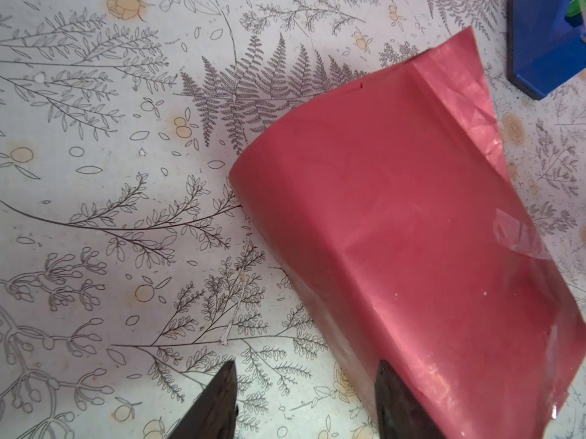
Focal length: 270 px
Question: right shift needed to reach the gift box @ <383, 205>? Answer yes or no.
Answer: Yes.

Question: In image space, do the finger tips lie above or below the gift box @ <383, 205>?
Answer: Below.

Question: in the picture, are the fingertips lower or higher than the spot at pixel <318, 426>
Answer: Higher.

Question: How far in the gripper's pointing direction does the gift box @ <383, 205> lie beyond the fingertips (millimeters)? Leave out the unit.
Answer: 48

